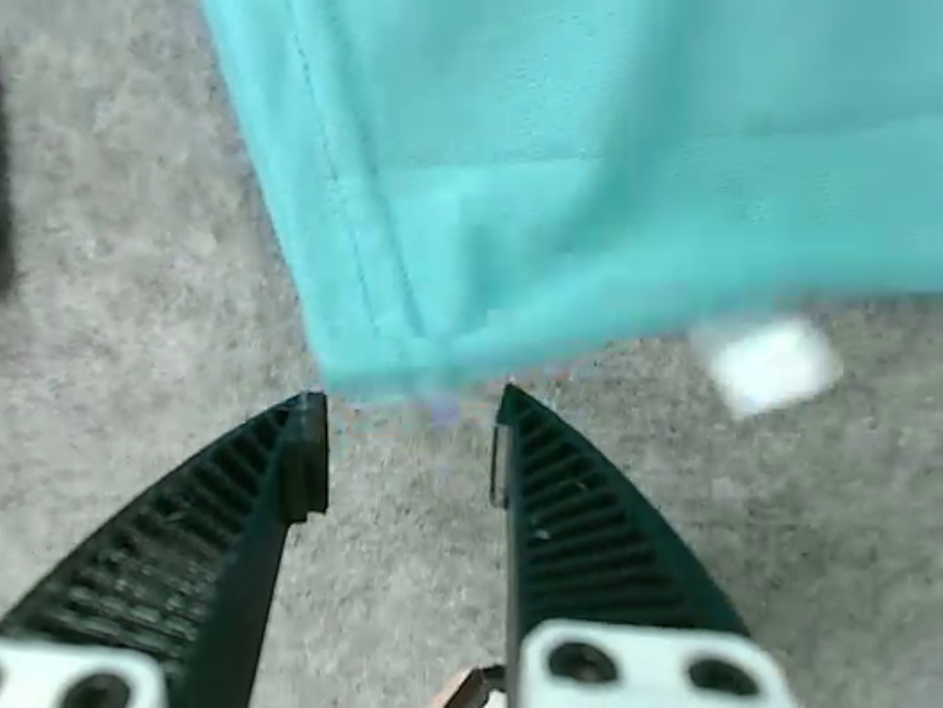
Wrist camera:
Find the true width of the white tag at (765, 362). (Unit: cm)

2.4 centimeters

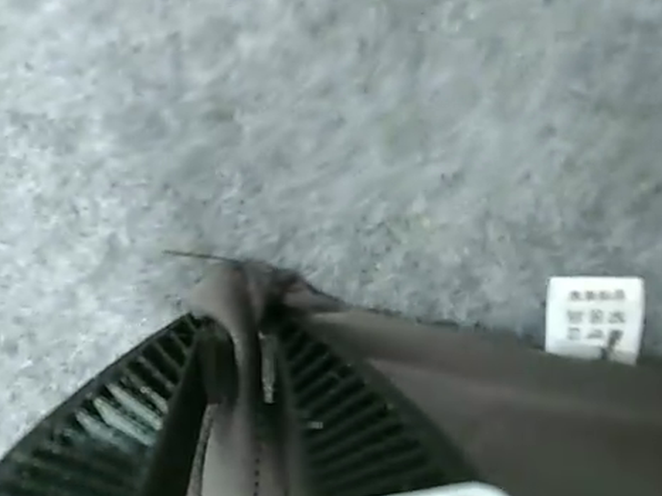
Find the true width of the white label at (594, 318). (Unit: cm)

1.7 centimeters

